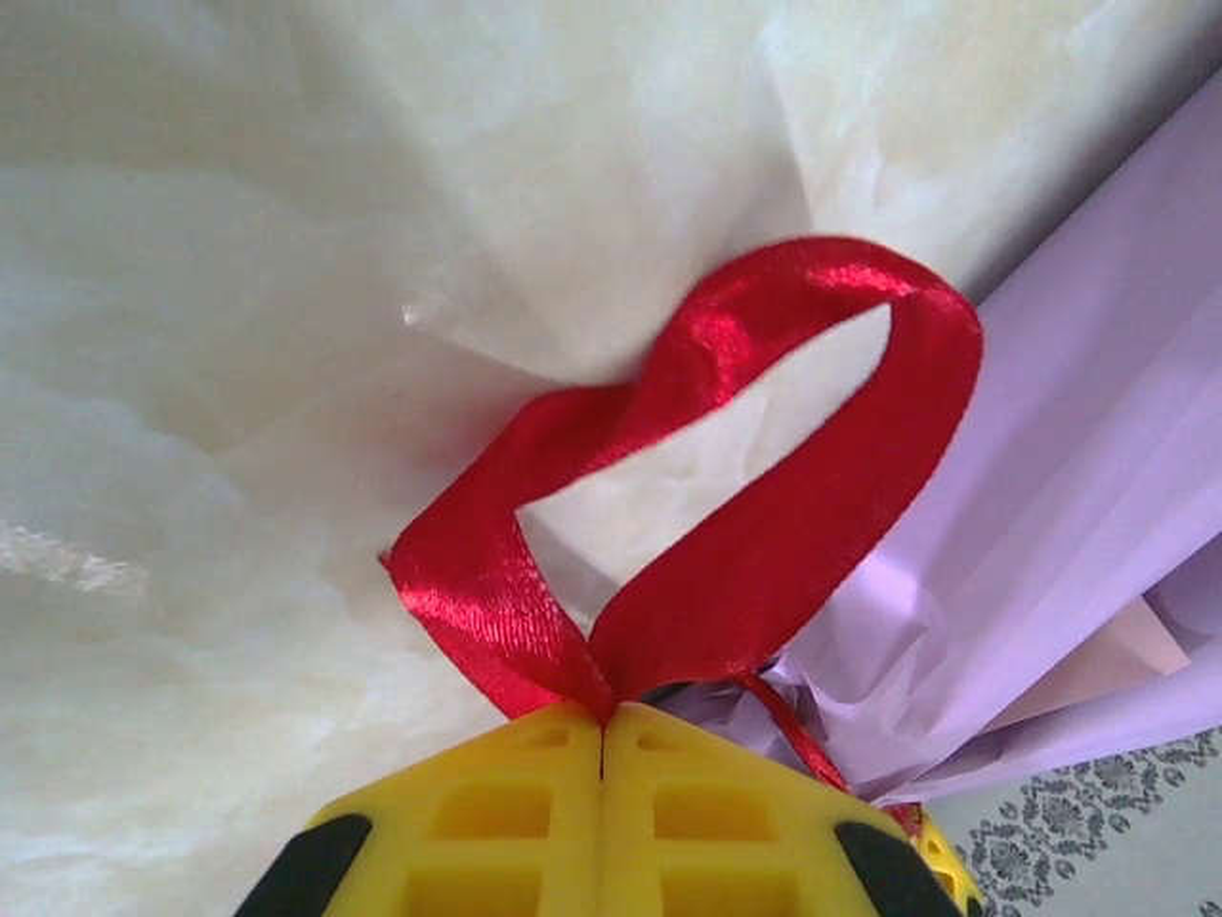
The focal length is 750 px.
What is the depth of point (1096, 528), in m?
0.126
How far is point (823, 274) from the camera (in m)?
0.105
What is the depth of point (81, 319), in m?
0.066
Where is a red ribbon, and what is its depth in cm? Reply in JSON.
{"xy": [722, 344], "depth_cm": 10.8}
